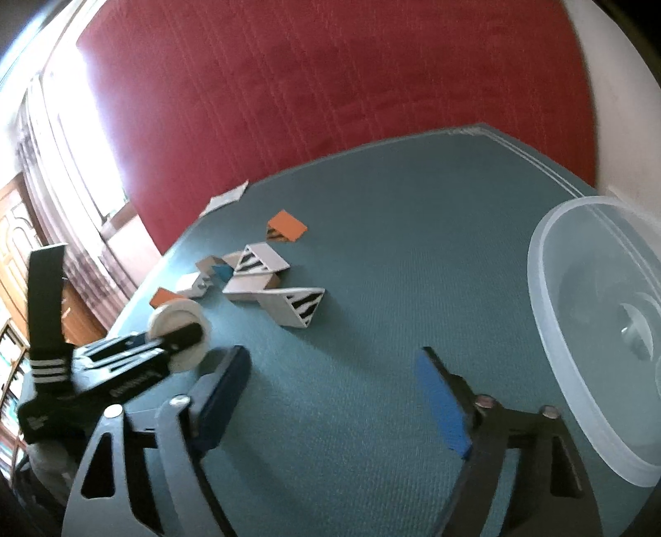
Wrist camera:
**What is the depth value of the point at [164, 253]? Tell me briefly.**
From the lens, the point at [164, 253] is about 90.1cm away.

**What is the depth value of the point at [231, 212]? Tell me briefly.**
From the lens, the point at [231, 212] is about 53.5cm away.

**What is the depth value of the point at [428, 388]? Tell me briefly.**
From the lens, the point at [428, 388] is about 9.3cm away.

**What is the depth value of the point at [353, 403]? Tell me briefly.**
From the lens, the point at [353, 403] is about 13.1cm away.

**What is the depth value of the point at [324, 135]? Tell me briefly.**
From the lens, the point at [324, 135] is about 55.6cm away.

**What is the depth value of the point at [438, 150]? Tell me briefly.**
From the lens, the point at [438, 150] is about 37.1cm away.

